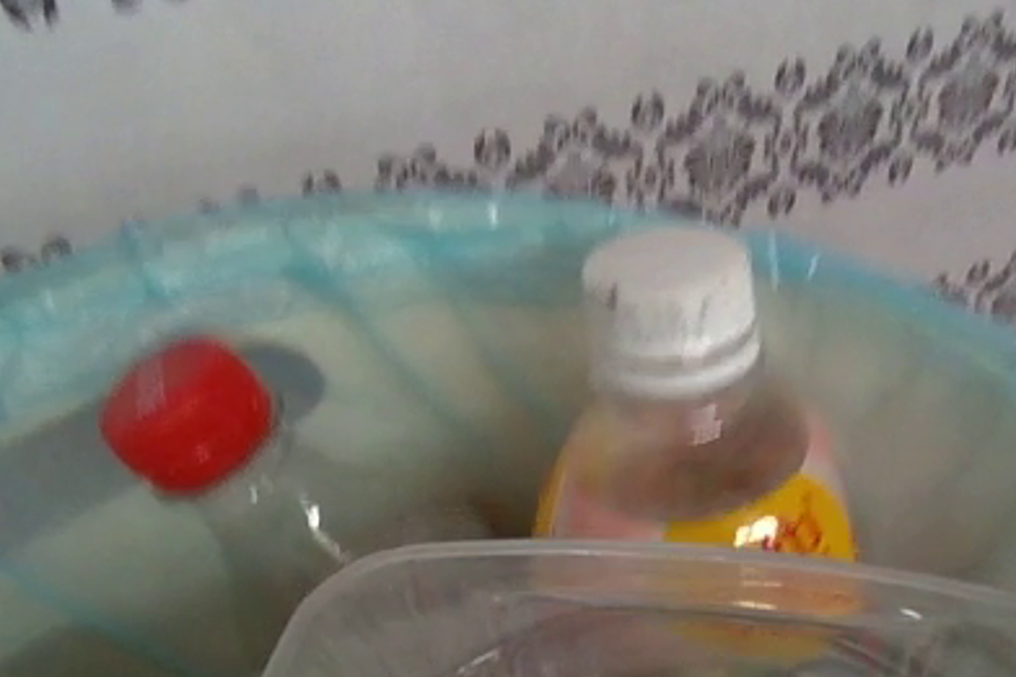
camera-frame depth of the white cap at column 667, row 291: 17.0 cm
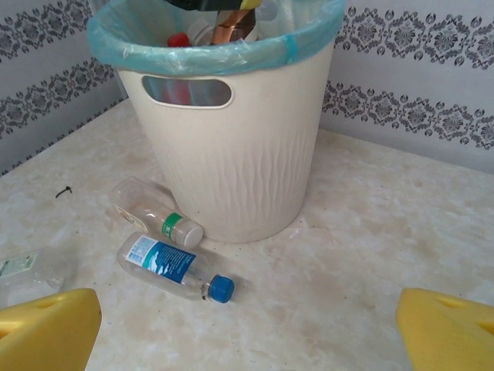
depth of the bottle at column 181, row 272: 37.3 cm
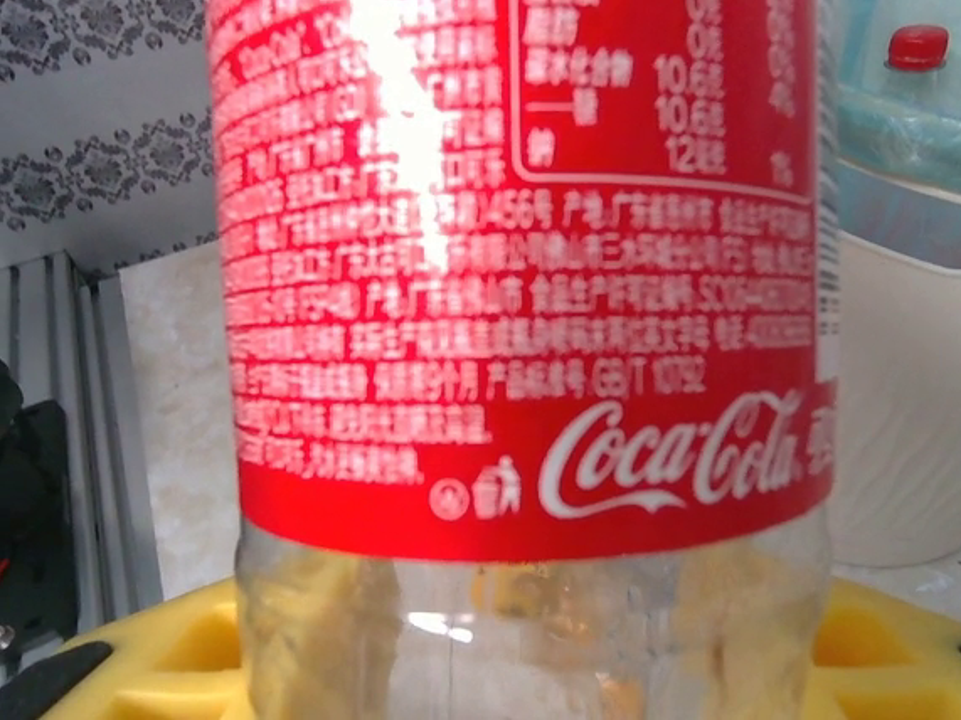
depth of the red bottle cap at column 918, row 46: 37.5 cm
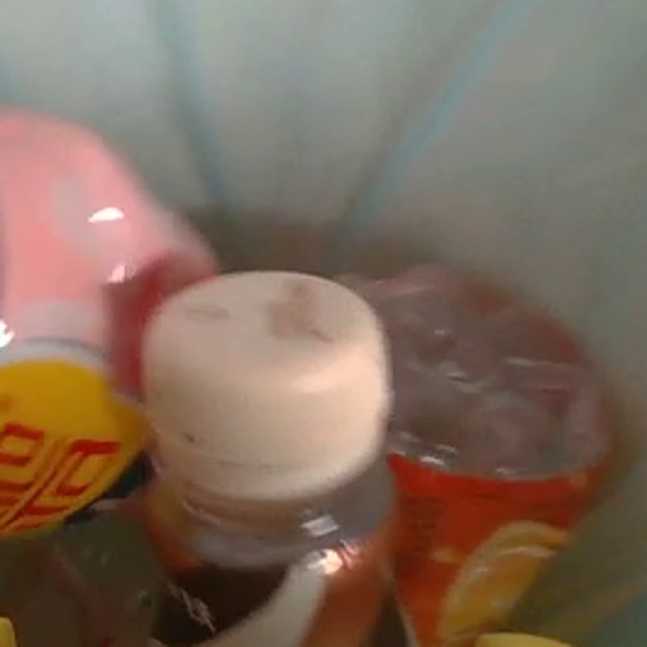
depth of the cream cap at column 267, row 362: 11.6 cm
